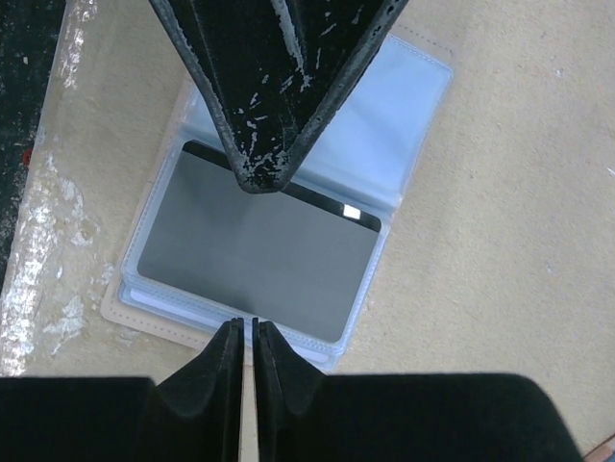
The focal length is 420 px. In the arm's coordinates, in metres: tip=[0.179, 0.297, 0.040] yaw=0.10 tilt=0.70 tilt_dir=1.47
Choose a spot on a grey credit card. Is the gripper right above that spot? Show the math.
Grey credit card: at (268, 252)
Going straight down, the gripper lands at: (241, 295)
Gap right in the image: about 0.011 m
Gap up in the image: about 0.017 m
Image right, in the arm's axes = (cos(yaw), sin(yaw)) = (cos(0.10), sin(0.10)) = (0.995, 0.100)
Image up, in the arm's axes = (-sin(yaw), cos(yaw)) = (-0.100, 0.995)
Move = gap right * image right + gap up * image up = 0.011 * (0.995, 0.100) + 0.017 * (-0.100, 0.995) = (0.009, 0.018) m
New position = tip + move = (0.179, 0.297) + (0.009, 0.018) = (0.188, 0.315) m
Length of the move = sqrt(0.009^2 + 0.018^2) = 0.02012 m
Lined up (within 0.02 m)? 0.02012 >= 0.02, so no
